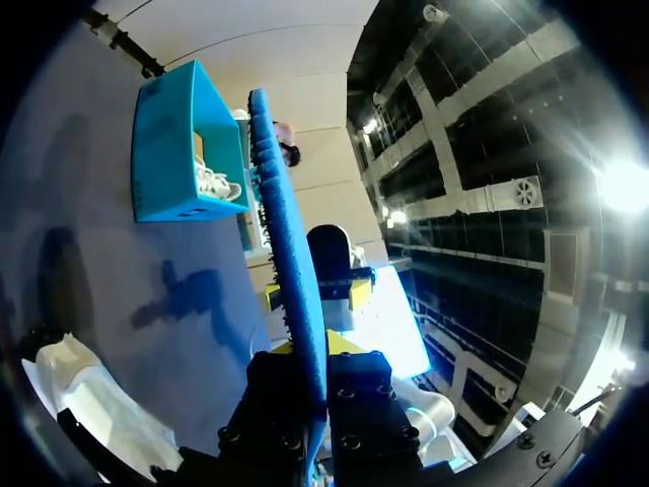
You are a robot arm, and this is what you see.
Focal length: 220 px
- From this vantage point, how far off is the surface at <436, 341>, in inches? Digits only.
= 205
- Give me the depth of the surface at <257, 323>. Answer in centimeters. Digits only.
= 90
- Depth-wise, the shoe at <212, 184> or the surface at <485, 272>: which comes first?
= shoe at <212, 184>
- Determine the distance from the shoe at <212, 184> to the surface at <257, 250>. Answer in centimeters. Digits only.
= 134
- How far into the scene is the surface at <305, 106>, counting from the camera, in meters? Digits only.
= 2.14
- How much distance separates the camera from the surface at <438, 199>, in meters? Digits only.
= 4.38
